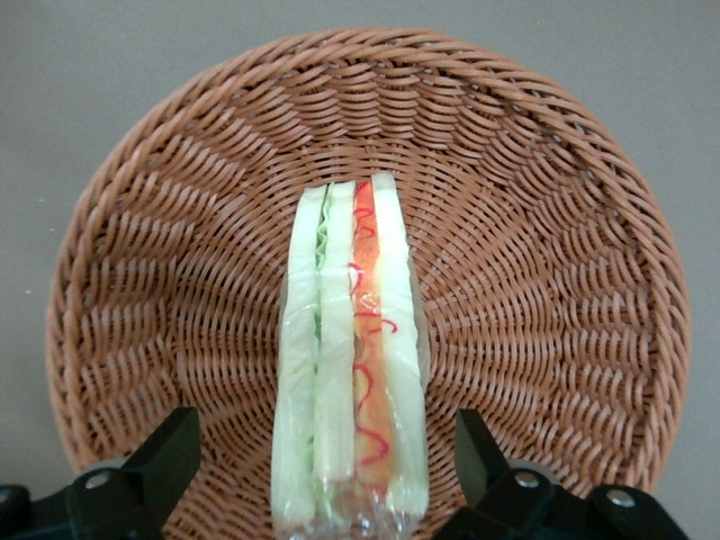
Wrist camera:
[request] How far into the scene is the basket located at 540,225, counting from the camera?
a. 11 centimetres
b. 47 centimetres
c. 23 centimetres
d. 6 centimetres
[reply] c
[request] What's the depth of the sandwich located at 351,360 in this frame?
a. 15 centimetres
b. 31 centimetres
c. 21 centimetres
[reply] a
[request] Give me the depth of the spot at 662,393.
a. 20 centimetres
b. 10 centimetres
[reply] a
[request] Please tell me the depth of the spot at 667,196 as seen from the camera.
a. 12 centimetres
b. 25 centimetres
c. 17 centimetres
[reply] b
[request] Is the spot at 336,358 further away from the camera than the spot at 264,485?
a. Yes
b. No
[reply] b
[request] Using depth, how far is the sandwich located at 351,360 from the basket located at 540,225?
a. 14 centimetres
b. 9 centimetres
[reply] a
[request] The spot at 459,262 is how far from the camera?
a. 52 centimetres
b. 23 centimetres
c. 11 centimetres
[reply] b
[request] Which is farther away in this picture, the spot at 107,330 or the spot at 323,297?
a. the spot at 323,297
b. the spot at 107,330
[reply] b
